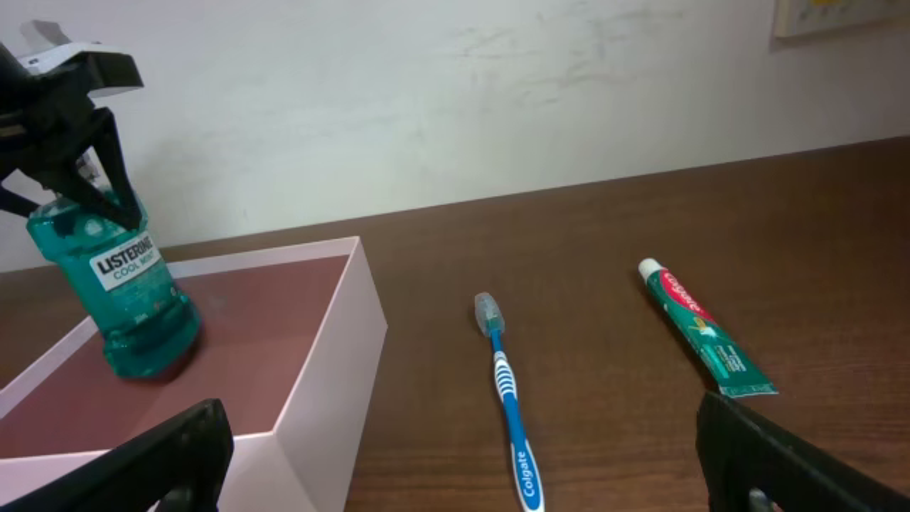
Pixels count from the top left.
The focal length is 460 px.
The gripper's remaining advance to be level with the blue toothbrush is 23.8 centimeters.
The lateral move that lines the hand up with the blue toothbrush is 3.0 centimeters right.
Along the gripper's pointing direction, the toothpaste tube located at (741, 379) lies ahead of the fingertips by 15.4 centimeters.
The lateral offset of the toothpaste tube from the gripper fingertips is 17.8 centimeters right.
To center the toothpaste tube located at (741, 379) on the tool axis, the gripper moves 17.8 centimeters right and 11.6 centimeters down.
